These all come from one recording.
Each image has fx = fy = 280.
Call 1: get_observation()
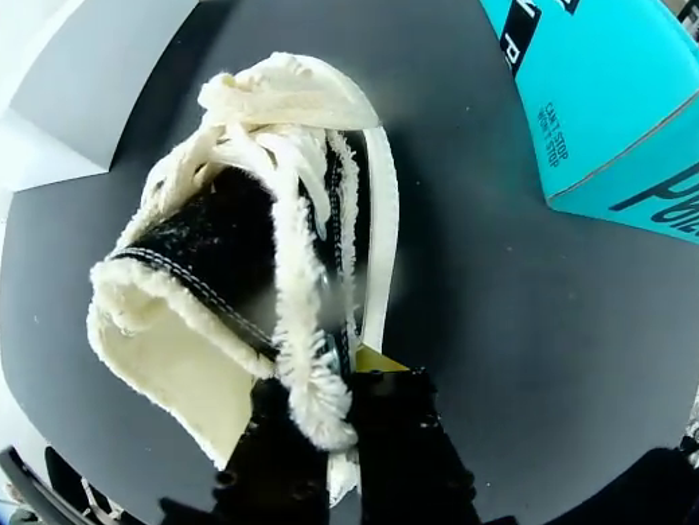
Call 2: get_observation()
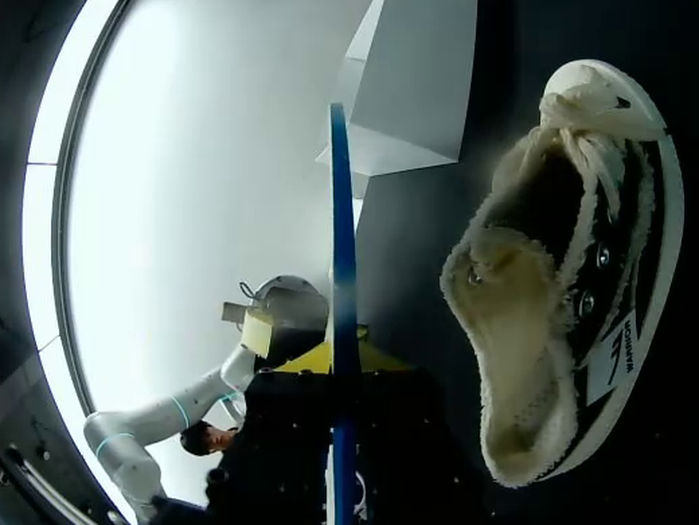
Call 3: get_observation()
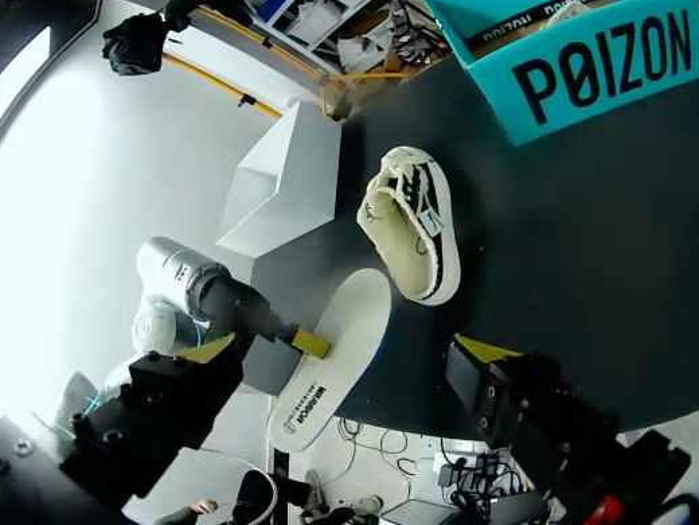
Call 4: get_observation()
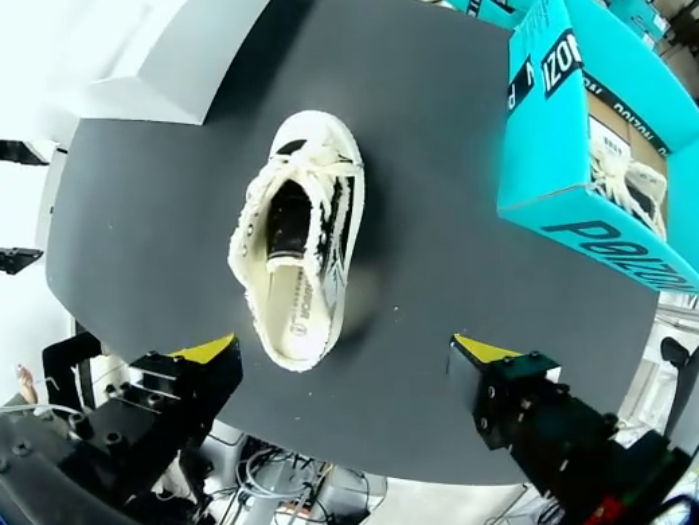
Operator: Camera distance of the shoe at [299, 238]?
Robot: 8.9 inches
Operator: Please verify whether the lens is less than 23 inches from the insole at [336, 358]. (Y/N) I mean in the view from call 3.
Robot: Y
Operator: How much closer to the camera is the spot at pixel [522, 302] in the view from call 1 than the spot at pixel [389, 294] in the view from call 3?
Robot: 6.3 inches
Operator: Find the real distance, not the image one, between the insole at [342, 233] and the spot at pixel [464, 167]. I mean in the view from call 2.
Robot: 9.9 inches
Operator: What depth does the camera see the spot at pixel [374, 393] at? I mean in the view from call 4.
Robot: 12.0 inches
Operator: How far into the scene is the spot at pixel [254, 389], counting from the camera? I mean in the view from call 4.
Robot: 12.4 inches
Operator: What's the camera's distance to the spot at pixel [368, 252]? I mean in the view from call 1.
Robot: 5.3 inches
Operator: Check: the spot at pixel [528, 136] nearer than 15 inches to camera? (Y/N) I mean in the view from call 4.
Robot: Y
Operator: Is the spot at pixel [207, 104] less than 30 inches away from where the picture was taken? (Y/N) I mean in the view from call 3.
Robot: N
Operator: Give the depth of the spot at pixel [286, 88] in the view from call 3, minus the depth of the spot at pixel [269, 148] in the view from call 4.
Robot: 67.1 inches
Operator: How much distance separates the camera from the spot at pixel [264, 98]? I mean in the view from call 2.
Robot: 50.9 inches
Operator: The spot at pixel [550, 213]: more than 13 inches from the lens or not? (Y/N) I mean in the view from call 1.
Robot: N
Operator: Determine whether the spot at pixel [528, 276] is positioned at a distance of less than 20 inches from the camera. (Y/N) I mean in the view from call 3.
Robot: Y
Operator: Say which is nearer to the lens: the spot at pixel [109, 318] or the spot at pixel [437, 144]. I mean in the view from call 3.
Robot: the spot at pixel [437, 144]
